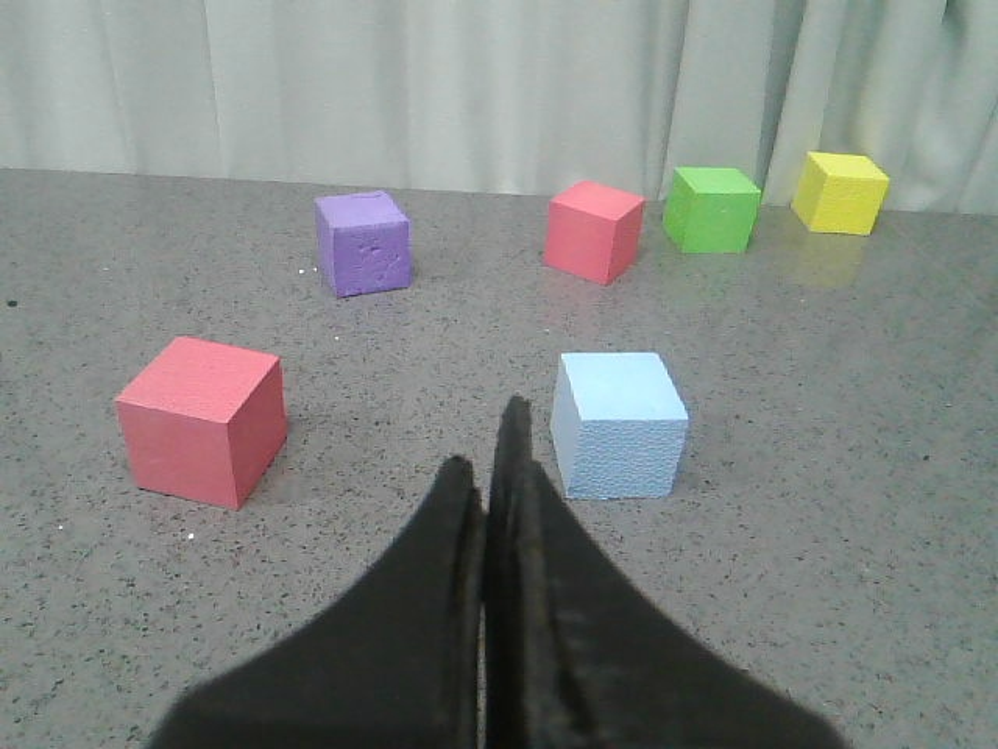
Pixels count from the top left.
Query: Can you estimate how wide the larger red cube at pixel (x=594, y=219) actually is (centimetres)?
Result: 8.1 cm
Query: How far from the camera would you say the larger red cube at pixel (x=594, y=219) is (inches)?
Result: 24.1 in
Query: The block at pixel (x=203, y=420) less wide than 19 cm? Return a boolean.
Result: True
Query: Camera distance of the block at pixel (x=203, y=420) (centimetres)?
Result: 37.5 cm
